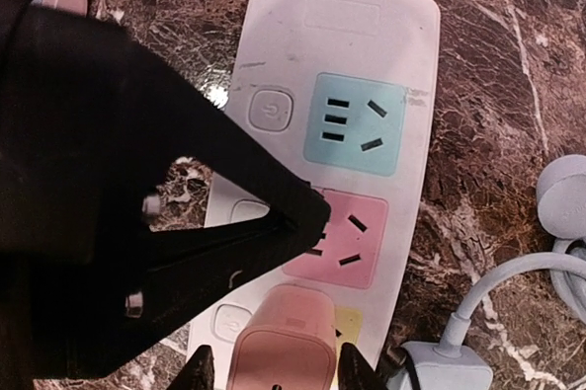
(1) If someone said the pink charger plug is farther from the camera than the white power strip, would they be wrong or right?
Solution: wrong
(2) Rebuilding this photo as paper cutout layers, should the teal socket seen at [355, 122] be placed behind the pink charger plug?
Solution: yes
